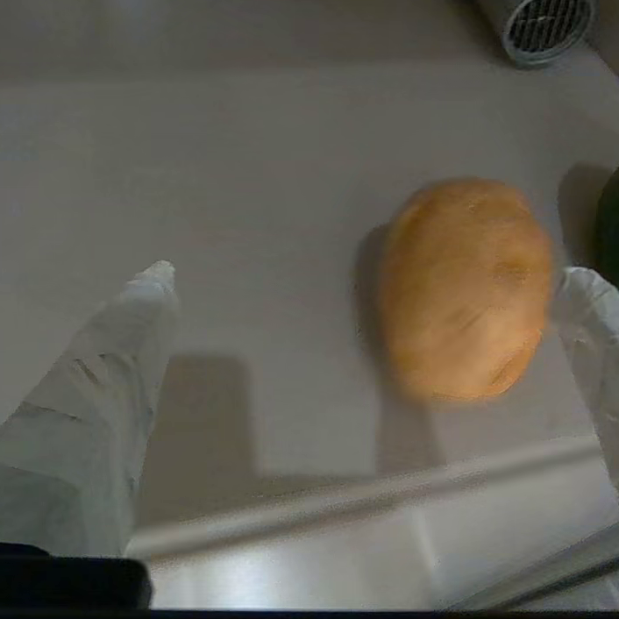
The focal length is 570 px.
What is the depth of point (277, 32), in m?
0.367
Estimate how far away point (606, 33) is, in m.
0.381
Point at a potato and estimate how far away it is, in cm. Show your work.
Location: (469, 260)
Edge pixels: (463, 399), (467, 179)
Size in pixels = √((467 − 463)² + (399 − 179)²) = 220 px
Physical size ≈ 7.7 cm
Distance = focal length × physical size / size in pixels = 570 × 7.7 / 220 = 19.9 cm
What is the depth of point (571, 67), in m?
0.368
